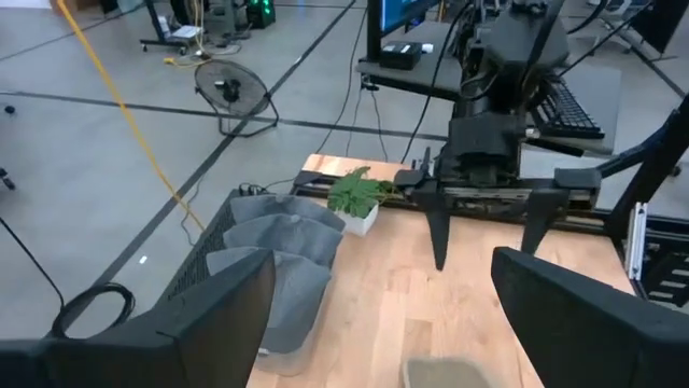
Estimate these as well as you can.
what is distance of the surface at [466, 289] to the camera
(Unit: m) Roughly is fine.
0.67 m.
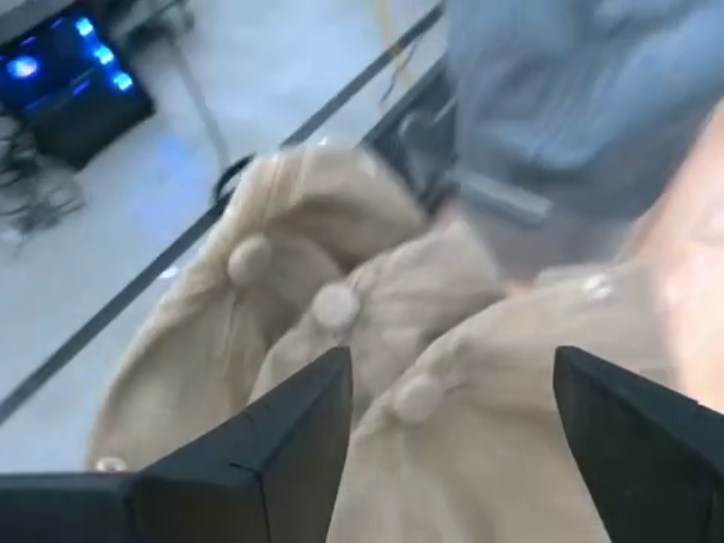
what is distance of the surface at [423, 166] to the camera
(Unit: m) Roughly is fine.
0.34 m.
